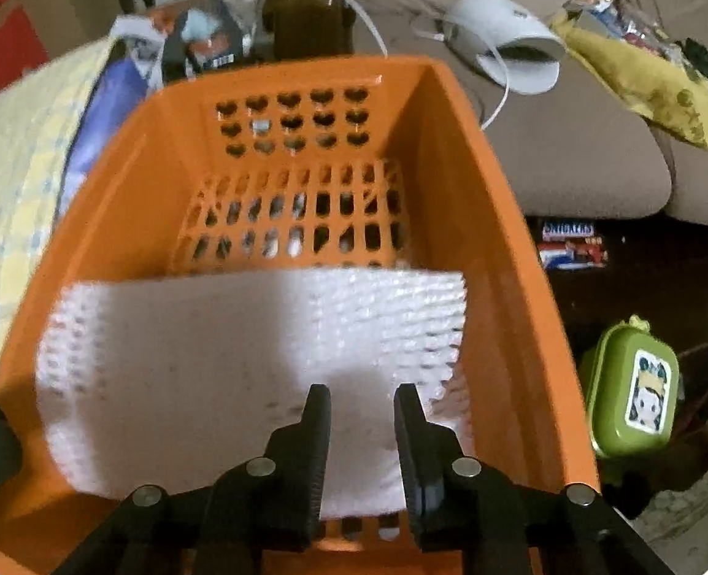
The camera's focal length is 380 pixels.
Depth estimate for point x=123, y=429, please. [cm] 12.4 centimetres
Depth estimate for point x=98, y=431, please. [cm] 12.2 centimetres
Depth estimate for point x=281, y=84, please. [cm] 25.6 centimetres
